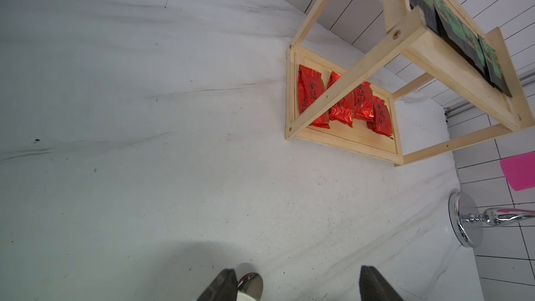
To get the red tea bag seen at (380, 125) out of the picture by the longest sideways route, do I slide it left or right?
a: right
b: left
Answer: b
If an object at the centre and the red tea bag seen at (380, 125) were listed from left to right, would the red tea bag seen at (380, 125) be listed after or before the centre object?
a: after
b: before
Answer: a
